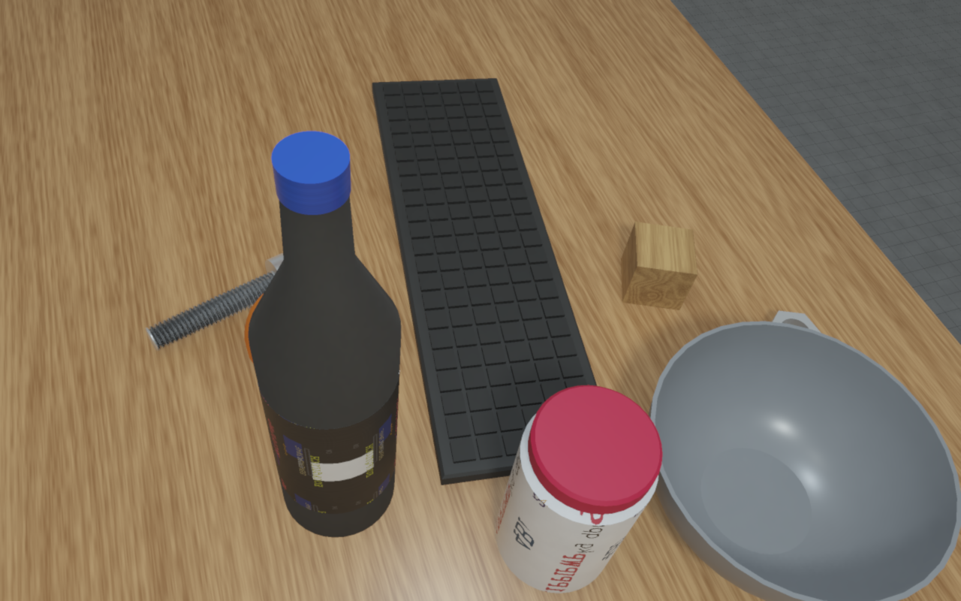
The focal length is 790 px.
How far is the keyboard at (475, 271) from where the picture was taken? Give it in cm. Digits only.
65.0
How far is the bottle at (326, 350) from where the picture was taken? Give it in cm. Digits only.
36.2
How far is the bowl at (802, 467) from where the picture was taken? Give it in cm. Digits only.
58.2
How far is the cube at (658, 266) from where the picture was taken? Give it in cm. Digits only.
63.1
